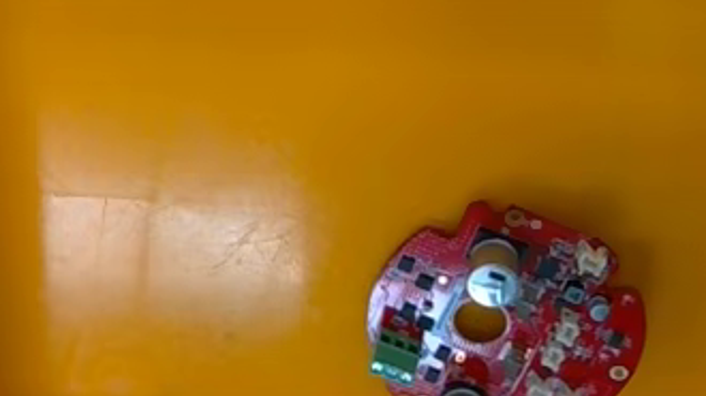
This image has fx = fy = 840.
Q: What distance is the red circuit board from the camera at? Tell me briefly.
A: 271 mm from the camera.
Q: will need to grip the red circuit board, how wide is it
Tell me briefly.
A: That'd be about 90 mm.
